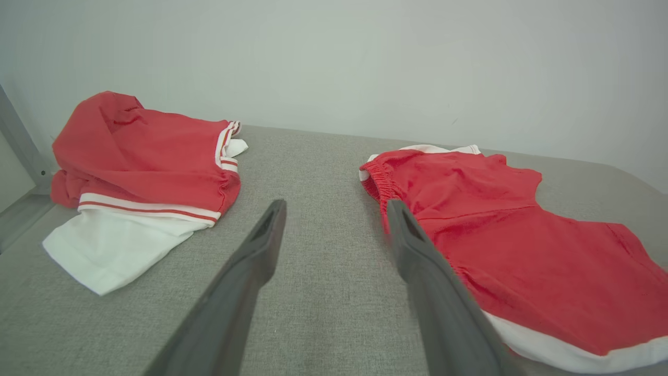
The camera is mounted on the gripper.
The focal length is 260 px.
Is the spot at pixel [599, 319] at less than 0.11 meters from the camera? (Y/N)
N

Give me the depth of the spot at pixel [394, 109]. Use m. Number only.
0.614

Say how far the spot at pixel [206, 125] is from the elastic waistband @ [378, 180]. Use m. Number only.
0.261

What's the depth to the elastic waistband @ [378, 180], in m? Number only.
0.269

